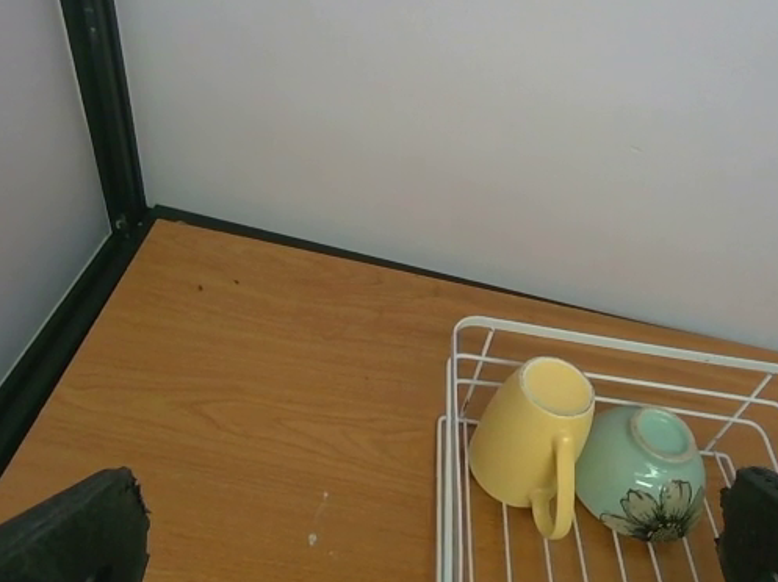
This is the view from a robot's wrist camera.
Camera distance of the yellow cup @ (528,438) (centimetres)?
43.4cm
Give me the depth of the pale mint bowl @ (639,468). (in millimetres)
467mm
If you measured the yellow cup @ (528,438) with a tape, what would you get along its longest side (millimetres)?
118mm
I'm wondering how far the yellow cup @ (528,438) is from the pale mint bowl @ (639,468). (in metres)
0.102m
